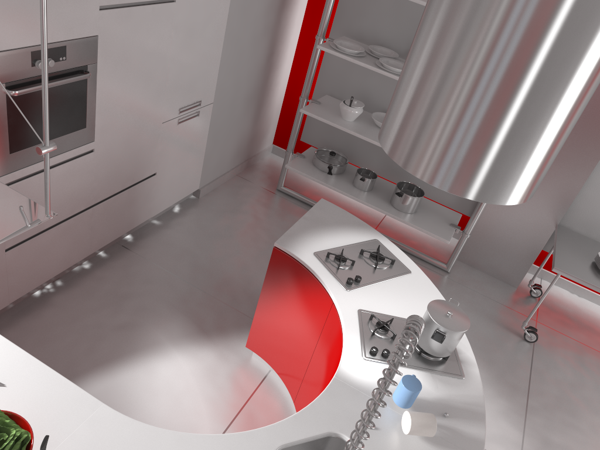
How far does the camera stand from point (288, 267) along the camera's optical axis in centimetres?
265

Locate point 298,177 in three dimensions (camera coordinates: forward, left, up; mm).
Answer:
(5116, 14, 464)

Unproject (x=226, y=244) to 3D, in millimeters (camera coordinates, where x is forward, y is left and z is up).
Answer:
(3966, 561, -150)

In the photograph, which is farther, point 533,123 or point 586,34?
point 533,123

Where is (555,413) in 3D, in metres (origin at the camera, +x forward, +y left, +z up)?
(3.39, -1.67, -1.23)

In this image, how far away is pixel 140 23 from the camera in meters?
2.83

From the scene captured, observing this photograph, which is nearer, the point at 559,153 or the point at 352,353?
the point at 352,353

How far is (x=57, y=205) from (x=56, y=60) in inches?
32.6

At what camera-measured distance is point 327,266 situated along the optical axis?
2572mm

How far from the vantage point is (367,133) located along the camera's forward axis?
159 inches

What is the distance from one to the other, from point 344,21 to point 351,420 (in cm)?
335

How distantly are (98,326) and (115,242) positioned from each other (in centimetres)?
79

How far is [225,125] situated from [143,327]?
73.1 inches

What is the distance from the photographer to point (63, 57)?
8.08ft

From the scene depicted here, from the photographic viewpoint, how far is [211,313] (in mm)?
3343

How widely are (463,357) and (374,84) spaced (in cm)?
271

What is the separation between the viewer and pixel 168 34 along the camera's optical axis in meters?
3.08

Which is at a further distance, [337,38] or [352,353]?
[337,38]

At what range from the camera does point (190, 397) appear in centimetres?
281

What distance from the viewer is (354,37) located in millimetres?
4255

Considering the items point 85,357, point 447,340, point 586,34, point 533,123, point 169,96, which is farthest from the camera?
point 169,96

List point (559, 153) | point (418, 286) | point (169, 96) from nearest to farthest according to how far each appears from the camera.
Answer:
point (418, 286) → point (169, 96) → point (559, 153)

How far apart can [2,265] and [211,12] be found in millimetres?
1981
